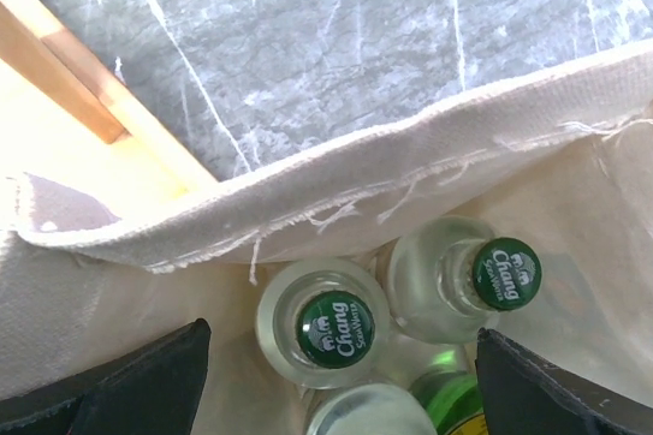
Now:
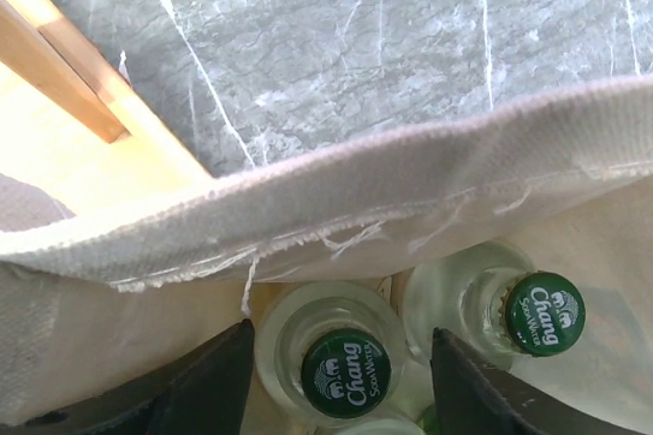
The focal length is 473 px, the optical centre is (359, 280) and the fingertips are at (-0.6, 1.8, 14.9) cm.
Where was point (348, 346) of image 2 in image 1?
[336, 305]
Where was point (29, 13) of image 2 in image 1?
[33, 26]
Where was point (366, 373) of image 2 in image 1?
[353, 328]
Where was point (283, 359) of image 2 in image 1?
[280, 324]
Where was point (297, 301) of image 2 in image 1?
[292, 274]
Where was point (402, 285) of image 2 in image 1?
[386, 262]
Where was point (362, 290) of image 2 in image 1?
[349, 264]
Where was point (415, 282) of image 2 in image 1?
[396, 258]
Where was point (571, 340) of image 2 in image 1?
[530, 295]
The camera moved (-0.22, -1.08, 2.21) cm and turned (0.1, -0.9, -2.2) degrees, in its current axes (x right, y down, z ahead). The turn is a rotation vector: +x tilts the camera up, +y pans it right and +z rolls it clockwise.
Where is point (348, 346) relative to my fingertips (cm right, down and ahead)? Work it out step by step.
In image 1: (336, 305)
Lens distortion: small
Corrected for the turn = (336, 305) rotated by (-0.1, 0.9, 2.2) degrees = (342, 305)
Shift in y = 305 - 346 = -41 px
Pixels from centre = 305 - 280 = 25 px
Depth = (focal length * move down - pixels from centre * move ahead) / shift = (473 * (-1.08) - 25 * 2.21) / (-41) = (-510.84 - 55.25) / (-41) = -566.09 / (-41) = 13.8 cm
Right of the camera = (x - centre x) * depth / focal length = (348 - 359) * 13.8 / 473 = -0.3 cm
Down from the camera = (y - centre y) * depth / focal length = (346 - 280) * 13.8 / 473 = 1.9 cm
Offset = (right, down, depth) - fingertips = (-0.3, 1.9, 13.8) - (-0.6, 1.8, 14.9) = (0.3, 0.1, -1.1) cm
Would the fingertips close on that exact spot? yes
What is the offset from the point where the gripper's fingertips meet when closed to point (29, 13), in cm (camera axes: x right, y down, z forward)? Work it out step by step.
In image 1: (33, 26)
Lens distortion: small
Corrected for the turn = (33, 26) rotated by (-0.1, 0.9, 2.2) degrees = (54, 18)
Shift in x = 54 - 29 = 25 px
Pixels from centre = 54 - 359 = -305 px
Depth = (focal length * move right - pixels from centre * move ahead) / shift = (473 * (-0.22) - (-305) * 2.21) / 25 = (-104.06 - (-674.05)) / 25 = 569.99 / 25 = 22.8 cm
Right of the camera: about -16.1 cm
Down from the camera: about -13.1 cm
Offset = (right, down, depth) - fingertips = (-16.1, -13.1, 22.8) - (-0.6, 1.8, 14.9) = (-15.5, -14.9, 7.9) cm
Would the fingertips close on that exact spot? no
